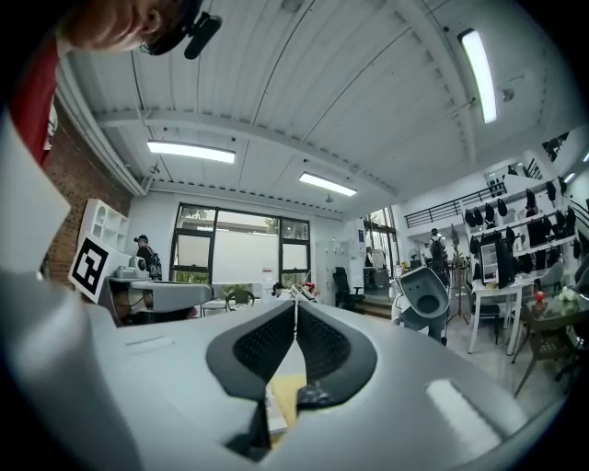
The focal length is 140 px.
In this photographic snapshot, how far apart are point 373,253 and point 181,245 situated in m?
5.71

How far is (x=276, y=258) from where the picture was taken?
11.369ft

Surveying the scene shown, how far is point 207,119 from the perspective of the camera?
1163mm

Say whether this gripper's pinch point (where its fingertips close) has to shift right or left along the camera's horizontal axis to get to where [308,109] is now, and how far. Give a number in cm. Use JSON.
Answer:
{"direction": "right", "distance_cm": 14.5}

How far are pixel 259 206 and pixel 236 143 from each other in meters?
1.90

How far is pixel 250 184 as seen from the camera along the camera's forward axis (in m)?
2.76

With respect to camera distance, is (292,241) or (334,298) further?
(292,241)

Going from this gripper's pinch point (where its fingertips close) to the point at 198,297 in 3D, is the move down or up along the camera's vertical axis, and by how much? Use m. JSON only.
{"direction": "down", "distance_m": 0.023}

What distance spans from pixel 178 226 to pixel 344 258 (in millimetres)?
4178

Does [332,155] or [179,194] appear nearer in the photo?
[332,155]

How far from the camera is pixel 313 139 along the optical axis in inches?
65.76

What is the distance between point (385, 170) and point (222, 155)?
2677 millimetres

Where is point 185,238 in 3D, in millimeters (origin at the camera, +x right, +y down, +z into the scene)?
(-2512, 128, 2641)

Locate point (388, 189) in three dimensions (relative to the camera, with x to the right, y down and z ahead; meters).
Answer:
(2.024, -0.946, 2.628)

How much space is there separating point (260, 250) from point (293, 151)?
240.5 cm

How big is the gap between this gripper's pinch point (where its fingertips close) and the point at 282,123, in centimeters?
192.4

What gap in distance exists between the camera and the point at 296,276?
11.796ft

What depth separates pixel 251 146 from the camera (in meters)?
1.76

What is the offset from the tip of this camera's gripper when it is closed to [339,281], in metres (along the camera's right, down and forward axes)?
(0.987, 1.048, 2.893)

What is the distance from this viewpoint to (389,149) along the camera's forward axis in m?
1.70

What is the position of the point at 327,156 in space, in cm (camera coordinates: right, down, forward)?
(46.2, -114.7, 189.7)

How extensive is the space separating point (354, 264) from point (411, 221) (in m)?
3.24

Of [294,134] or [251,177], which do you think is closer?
[294,134]

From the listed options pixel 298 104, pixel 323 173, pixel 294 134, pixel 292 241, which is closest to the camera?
pixel 298 104

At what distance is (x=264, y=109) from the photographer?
4.012 feet

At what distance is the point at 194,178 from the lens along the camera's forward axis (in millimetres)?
2324

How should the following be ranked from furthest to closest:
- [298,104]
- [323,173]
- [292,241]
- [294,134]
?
[292,241] > [323,173] > [294,134] > [298,104]
